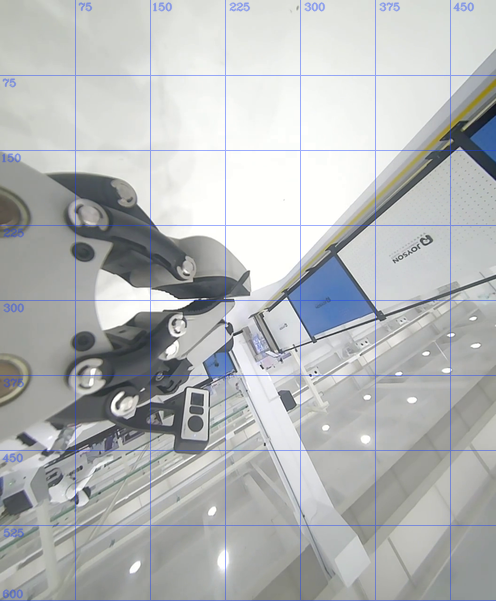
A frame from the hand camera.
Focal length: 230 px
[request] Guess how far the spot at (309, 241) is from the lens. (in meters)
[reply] 0.55 m.
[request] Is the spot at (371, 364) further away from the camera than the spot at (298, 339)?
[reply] Yes.
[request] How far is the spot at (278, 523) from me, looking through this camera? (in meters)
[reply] 2.93 m.
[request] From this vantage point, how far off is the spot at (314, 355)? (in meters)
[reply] 4.78 m.
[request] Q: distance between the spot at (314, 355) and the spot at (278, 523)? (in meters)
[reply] 2.89 m.
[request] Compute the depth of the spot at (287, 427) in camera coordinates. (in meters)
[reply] 3.21 m.
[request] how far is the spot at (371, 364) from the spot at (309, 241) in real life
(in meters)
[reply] 5.56 m.
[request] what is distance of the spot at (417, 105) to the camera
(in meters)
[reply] 0.27 m.
